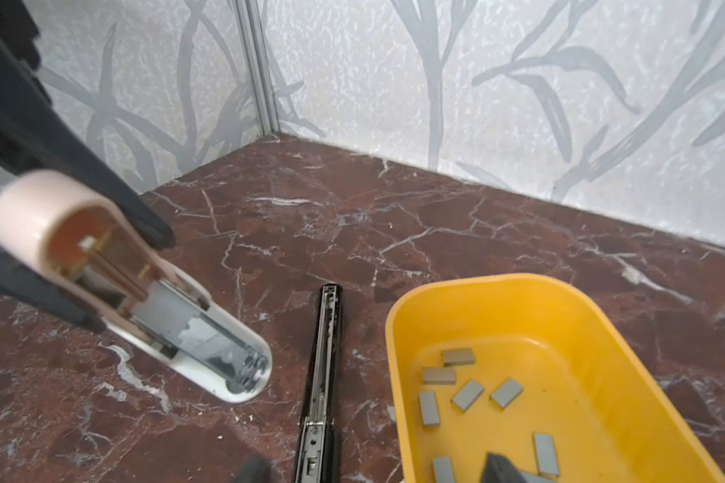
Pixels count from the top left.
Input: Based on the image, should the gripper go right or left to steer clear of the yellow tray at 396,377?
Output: Left
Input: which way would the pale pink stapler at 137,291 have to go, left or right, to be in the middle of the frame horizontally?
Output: Right
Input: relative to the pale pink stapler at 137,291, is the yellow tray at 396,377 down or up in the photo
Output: Down
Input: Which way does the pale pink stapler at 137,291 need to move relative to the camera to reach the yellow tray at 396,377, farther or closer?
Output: Farther
